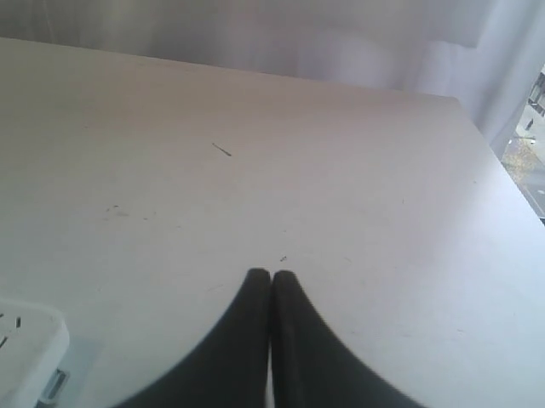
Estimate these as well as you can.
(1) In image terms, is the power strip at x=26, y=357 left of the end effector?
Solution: Yes.
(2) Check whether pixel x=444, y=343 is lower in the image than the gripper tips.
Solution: Yes.
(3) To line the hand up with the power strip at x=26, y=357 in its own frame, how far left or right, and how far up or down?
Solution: Left 5.2 in and down 3.8 in.
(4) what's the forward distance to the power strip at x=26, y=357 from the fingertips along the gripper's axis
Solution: 3.4 in.
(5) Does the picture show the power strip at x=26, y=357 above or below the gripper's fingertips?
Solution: Below.
